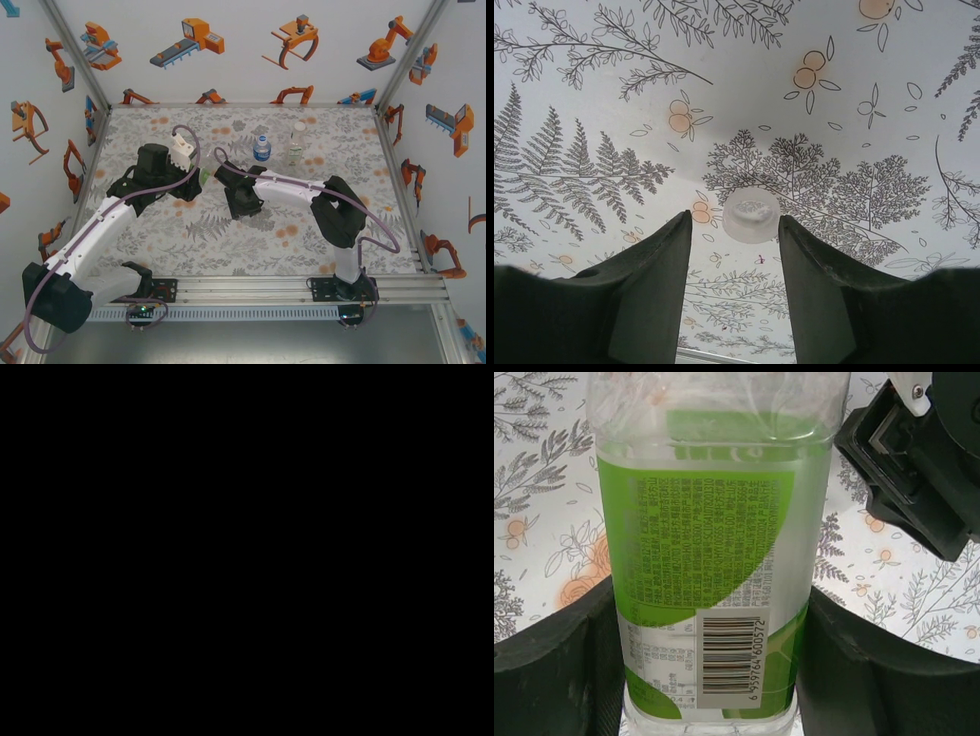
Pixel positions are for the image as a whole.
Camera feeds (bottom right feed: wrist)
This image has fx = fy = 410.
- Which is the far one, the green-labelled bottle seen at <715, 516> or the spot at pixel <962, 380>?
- The spot at pixel <962, 380>.
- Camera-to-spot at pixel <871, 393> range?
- Approximately 0.322 metres.
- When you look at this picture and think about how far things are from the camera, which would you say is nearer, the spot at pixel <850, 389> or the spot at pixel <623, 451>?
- The spot at pixel <623, 451>.
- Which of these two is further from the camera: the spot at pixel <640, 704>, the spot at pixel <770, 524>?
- The spot at pixel <640, 704>.
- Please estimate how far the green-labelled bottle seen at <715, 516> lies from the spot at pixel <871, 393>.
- Approximately 0.286 metres.
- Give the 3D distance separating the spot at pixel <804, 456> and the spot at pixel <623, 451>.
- Approximately 0.036 metres.
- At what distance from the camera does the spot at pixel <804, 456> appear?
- Approximately 0.082 metres.
